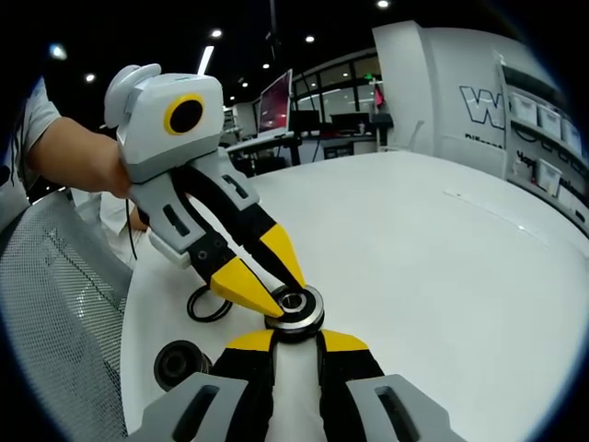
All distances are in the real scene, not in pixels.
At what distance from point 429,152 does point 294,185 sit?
6.302 feet

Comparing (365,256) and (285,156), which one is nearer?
(365,256)

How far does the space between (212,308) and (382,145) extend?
7.916 ft

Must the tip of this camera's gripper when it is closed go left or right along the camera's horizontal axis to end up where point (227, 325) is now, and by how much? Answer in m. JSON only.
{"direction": "left", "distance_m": 0.058}

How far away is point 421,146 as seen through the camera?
1597mm

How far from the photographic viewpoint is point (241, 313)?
14.3cm

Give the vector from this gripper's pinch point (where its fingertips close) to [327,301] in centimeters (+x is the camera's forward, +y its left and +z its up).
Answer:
(2.1, -2.0, 0.8)

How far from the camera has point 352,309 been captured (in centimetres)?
13.6

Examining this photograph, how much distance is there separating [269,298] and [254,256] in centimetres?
3.9

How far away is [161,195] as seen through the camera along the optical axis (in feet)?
0.34

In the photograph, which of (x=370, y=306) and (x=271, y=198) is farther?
(x=271, y=198)

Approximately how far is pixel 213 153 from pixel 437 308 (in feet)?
0.73

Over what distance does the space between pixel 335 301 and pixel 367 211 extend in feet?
0.57

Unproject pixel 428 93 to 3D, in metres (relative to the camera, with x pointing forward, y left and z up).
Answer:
(1.249, -1.352, 1.442)

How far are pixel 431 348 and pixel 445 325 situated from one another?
2.5 cm

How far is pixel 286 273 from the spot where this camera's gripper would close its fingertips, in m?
0.04

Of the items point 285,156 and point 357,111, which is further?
point 357,111

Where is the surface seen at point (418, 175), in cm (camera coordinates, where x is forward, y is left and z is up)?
(44.3, -33.4, 16.1)

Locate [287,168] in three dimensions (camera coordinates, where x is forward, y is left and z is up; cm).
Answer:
(59.6, 3.0, 20.6)

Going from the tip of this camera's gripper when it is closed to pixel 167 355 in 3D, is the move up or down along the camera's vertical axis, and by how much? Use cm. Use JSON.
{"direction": "down", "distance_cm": 1.9}

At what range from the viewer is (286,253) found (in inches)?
5.14

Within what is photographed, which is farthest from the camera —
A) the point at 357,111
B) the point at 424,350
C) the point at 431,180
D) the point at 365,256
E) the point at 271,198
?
the point at 357,111

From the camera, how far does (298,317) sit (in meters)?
0.12

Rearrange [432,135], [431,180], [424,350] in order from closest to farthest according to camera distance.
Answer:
[424,350], [431,180], [432,135]

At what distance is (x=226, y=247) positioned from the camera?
111mm

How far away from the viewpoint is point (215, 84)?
0.294 ft

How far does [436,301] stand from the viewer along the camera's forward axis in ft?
0.41
